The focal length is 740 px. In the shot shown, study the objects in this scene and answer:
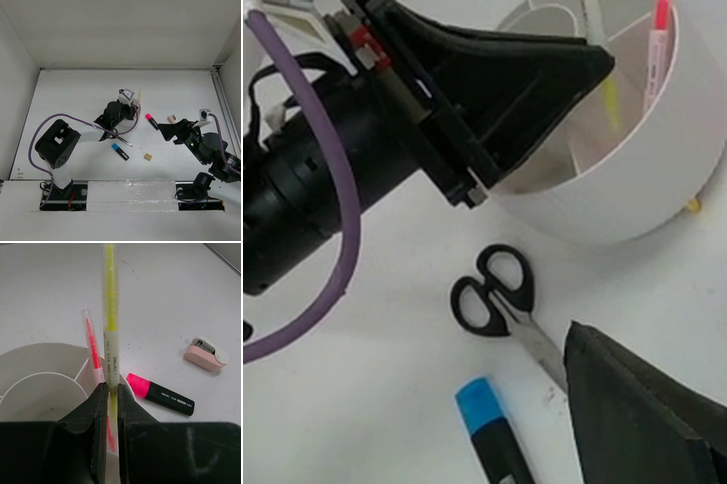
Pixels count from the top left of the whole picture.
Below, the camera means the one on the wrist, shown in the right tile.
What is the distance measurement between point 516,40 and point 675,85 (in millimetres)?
89

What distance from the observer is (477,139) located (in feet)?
1.094

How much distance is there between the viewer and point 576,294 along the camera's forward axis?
466 millimetres

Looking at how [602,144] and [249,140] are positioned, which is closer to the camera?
[249,140]

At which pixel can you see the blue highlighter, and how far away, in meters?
(497,462), 0.433 meters

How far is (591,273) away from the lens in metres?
0.466

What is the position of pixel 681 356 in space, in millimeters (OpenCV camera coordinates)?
(105, 62, 409)

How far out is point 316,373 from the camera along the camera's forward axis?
587mm

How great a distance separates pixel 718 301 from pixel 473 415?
0.521 feet

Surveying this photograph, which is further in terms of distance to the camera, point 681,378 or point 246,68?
point 246,68

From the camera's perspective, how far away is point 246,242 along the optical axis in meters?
0.319

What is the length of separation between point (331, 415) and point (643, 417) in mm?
487

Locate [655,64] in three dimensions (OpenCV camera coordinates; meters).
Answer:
(0.085, -0.090, 0.385)

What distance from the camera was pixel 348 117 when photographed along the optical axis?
0.314 metres

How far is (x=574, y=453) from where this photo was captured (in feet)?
1.388

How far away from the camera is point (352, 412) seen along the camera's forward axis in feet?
1.783

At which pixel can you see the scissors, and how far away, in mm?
(509, 305), 489 mm

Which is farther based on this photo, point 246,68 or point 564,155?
point 246,68

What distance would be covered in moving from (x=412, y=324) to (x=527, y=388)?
0.395ft
